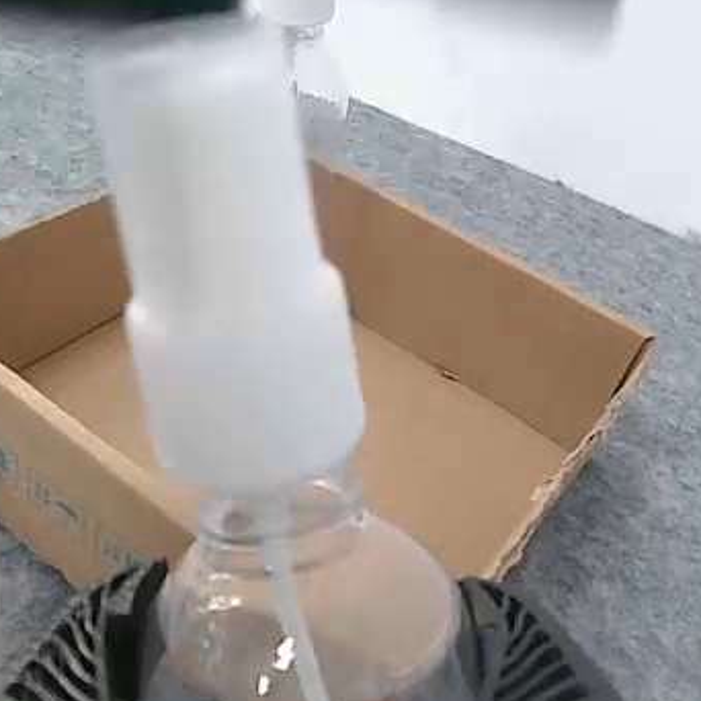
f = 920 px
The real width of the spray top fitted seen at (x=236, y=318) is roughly 0.02 m.
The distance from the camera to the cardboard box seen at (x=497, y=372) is 0.31 m.
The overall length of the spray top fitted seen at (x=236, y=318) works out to 0.04 m.
